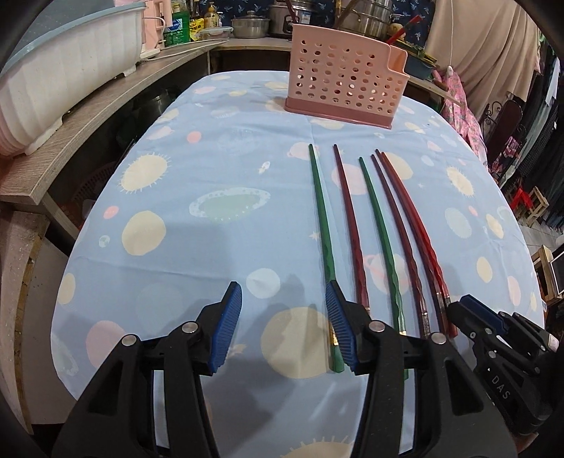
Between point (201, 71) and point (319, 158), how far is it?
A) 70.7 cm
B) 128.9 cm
A

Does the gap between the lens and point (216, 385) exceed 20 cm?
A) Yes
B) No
B

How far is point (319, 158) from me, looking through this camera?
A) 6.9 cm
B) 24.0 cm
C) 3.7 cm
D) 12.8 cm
B

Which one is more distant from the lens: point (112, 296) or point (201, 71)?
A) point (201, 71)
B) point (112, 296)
A

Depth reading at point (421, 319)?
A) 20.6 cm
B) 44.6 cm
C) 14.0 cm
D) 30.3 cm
C

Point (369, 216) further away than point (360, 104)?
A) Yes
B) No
B

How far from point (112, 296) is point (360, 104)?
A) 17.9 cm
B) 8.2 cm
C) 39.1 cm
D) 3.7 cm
C

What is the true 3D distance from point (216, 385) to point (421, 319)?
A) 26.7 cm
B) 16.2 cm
B

